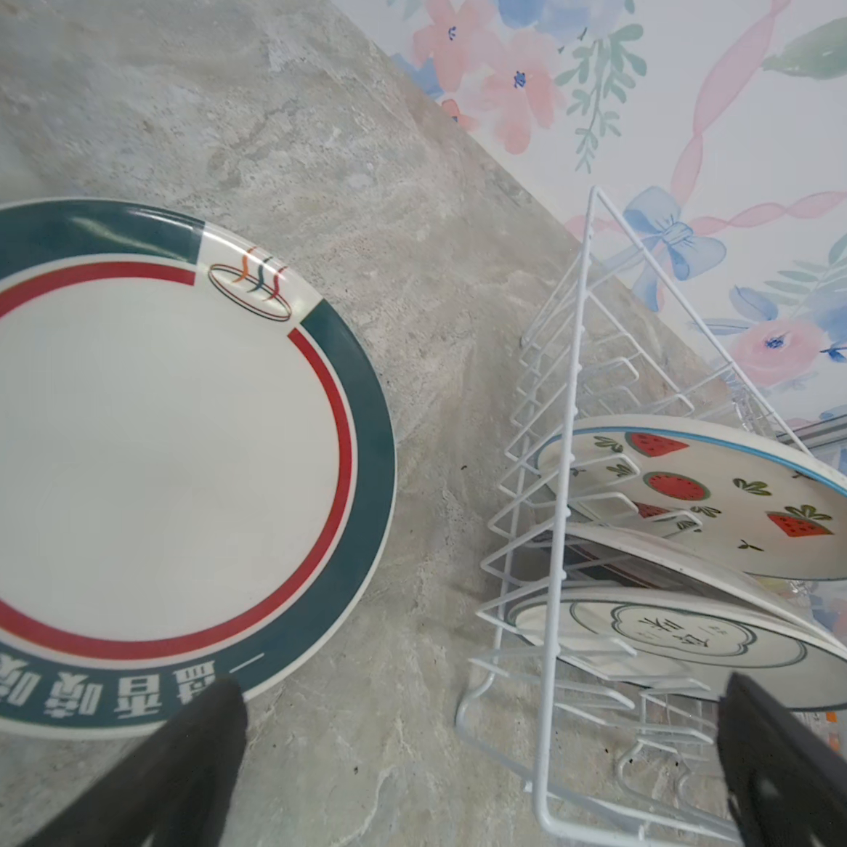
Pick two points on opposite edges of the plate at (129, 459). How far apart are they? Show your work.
Real size ≈ 18.9 cm
Edge pixels: (96, 199), (96, 739)
Size in pixels = 739 − 199 = 540 px
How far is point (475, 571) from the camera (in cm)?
31.1
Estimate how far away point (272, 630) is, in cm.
20.6
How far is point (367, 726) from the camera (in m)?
0.24
